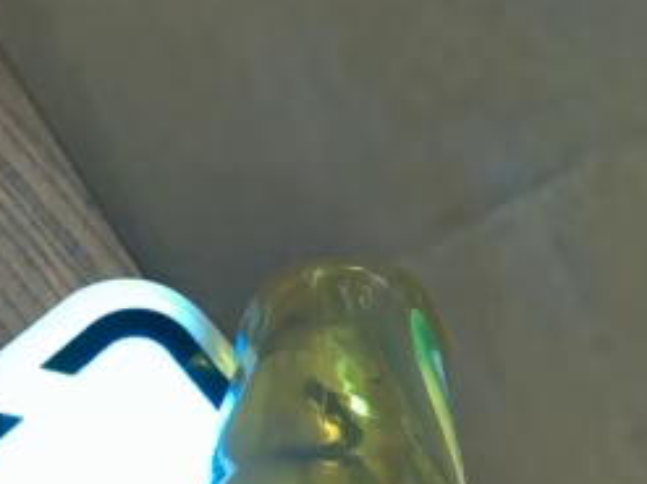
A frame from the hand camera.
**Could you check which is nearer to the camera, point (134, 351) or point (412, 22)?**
Point (134, 351)

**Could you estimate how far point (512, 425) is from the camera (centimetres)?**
24.9 cm

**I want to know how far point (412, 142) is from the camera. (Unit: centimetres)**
23.9 cm

